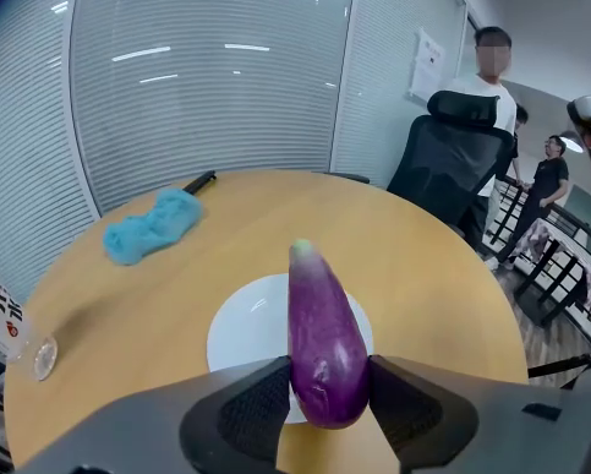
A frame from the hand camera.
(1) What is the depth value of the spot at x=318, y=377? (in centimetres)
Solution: roughly 7.2 cm
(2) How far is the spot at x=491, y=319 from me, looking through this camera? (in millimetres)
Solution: roughly 150 mm
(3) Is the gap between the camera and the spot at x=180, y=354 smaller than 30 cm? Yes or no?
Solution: yes
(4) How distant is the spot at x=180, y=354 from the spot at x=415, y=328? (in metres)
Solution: roughly 0.241 m
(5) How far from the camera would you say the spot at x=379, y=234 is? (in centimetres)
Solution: roughly 32.8 cm
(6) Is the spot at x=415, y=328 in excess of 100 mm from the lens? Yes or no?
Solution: yes
